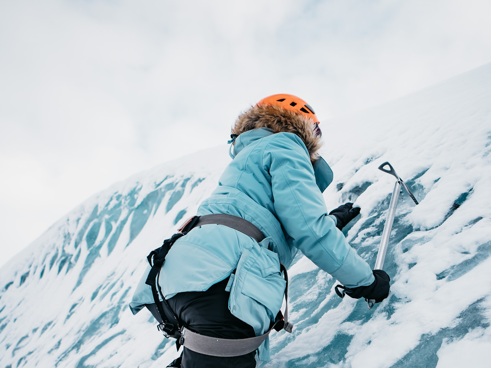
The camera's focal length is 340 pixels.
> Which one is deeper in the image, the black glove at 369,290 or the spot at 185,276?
black glove at 369,290
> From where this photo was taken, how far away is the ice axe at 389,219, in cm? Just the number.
131.6
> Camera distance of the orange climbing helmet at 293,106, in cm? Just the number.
142.6
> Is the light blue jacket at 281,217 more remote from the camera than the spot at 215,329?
yes
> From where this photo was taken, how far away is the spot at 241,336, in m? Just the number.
0.893
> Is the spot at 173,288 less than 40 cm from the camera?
no
